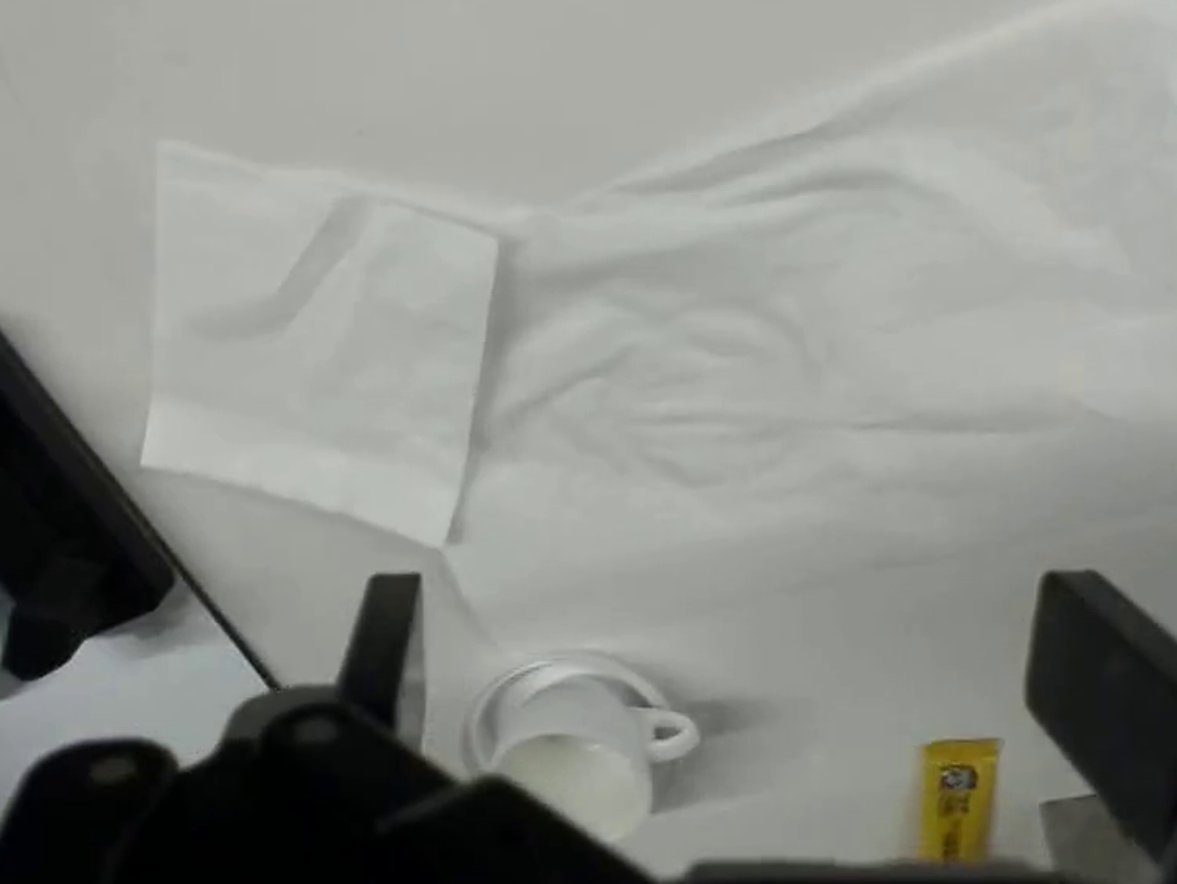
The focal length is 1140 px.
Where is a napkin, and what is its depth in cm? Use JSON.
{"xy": [322, 285], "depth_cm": 39.7}
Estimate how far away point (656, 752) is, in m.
0.46
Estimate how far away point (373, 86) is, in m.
0.36
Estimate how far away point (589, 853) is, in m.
0.09
